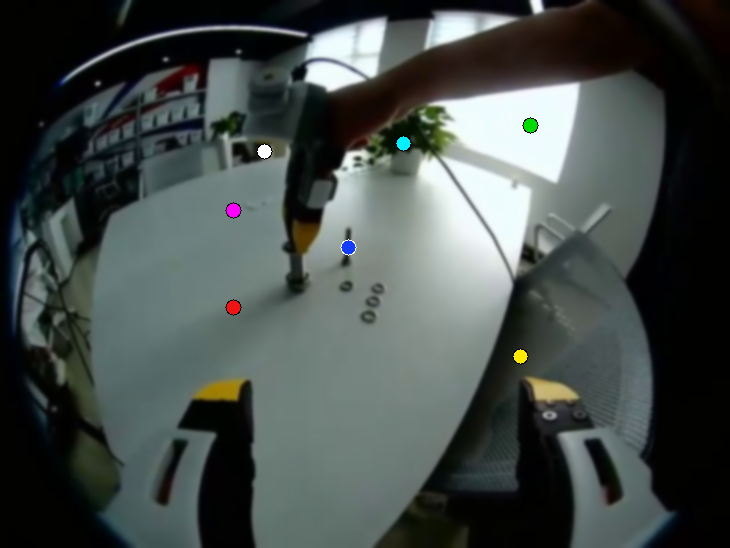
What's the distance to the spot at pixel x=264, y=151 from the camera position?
277.1 centimeters
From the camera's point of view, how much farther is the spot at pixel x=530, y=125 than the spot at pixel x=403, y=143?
86.0 centimeters
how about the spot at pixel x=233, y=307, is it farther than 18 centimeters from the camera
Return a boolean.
true
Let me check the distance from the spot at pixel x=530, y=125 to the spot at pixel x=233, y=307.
285.2 centimeters
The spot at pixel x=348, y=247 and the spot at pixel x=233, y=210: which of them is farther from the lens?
the spot at pixel x=233, y=210
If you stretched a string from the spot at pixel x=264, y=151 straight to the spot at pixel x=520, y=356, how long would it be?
360.6 centimeters
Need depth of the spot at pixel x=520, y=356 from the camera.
27.7 centimeters
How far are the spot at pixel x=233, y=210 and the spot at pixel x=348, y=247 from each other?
37.8 centimeters
